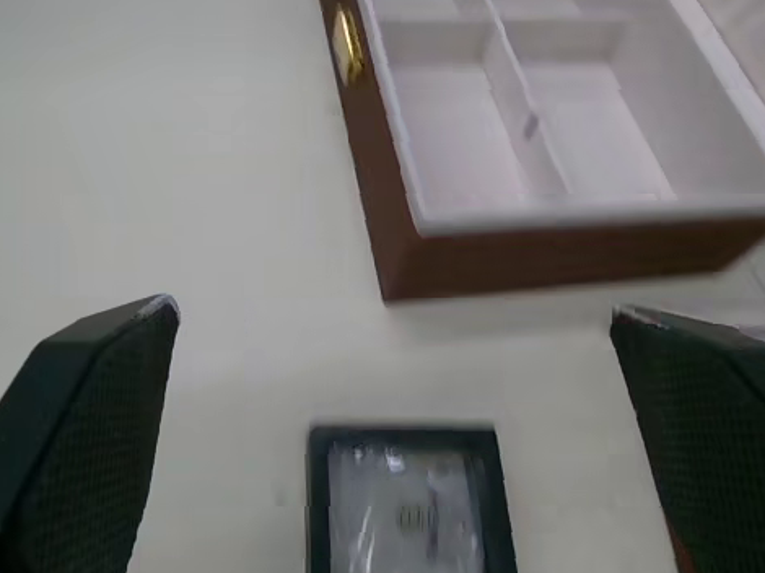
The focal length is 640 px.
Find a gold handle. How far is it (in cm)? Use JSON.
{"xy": [345, 43], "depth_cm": 28.2}
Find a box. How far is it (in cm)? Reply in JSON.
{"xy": [599, 88], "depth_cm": 33.6}
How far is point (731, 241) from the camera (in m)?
0.276
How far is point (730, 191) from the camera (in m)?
0.275
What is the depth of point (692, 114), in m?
0.294
